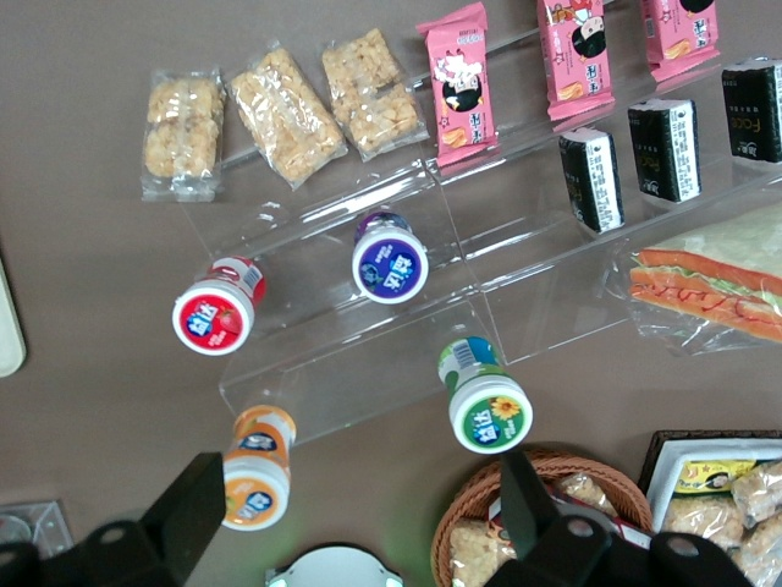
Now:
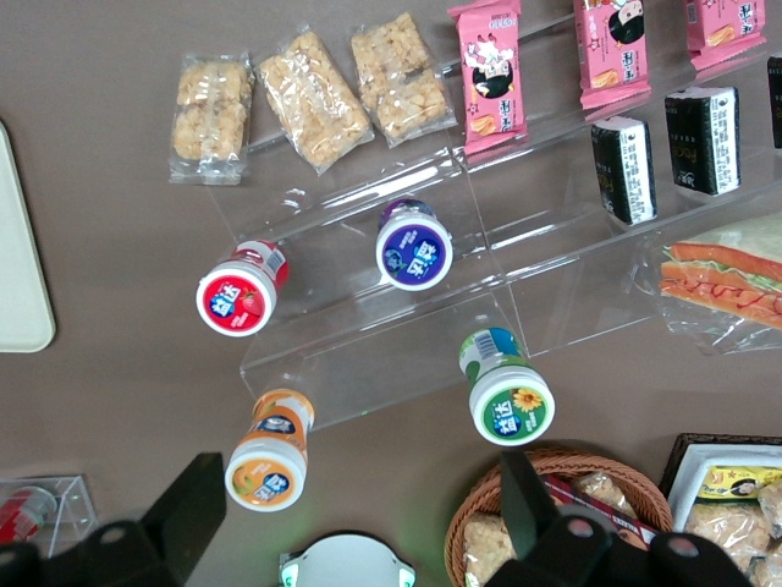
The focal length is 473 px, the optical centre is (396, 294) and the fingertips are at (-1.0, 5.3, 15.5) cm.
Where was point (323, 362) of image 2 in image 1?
[303, 376]
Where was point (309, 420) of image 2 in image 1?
[291, 435]
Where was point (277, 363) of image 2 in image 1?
[257, 379]
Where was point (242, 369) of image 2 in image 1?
[221, 387]
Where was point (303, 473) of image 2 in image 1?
[286, 490]
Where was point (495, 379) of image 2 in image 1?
[473, 389]
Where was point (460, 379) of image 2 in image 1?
[439, 389]
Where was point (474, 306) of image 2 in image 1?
[452, 315]
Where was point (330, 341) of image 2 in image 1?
[310, 355]
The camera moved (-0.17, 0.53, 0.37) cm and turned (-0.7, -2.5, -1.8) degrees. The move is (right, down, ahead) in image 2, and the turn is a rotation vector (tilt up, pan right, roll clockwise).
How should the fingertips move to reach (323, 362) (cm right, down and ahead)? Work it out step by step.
In image 1: (303, 376)
Lens distortion: small
Corrected for the turn = (303, 376) rotated by (0.7, 2.5, 1.8) degrees = (322, 367)
Shift in y = 367 - 362 = 5 px, too small to triangulate
Estimated depth ≈ 39.3 cm
Right of the camera = (x - centre x) · depth / focal length = (323 - 396) · 39.3 / 473 = -6.1 cm
Down from the camera = (y - centre y) · depth / focal length = (362 - 294) · 39.3 / 473 = 5.6 cm
From the fingertips = (right, down, depth) - fingertips = (-6.1, 5.6, 39.3) - (-1.0, 5.3, 15.5) = (-5.1, 0.3, 23.8) cm
Between the fingers? no
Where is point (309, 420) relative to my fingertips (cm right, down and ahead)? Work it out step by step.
In image 1: (291, 435)
Lens distortion: small
Corrected for the turn = (291, 435) rotated by (0.7, 2.5, 1.8) degrees = (309, 425)
Shift in y = 425 - 420 = 5 px, too small to triangulate
Estimated depth ≈ 39.4 cm
Right of the camera = (x - centre x) · depth / focal length = (309 - 396) · 39.4 / 473 = -7.2 cm
Down from the camera = (y - centre y) · depth / focal length = (420 - 294) · 39.4 / 473 = 10.5 cm
From the fingertips = (right, down, depth) - fingertips = (-7.2, 10.5, 39.4) - (-1.0, 5.3, 15.5) = (-6.2, 5.2, 23.9) cm
Between the fingers? no
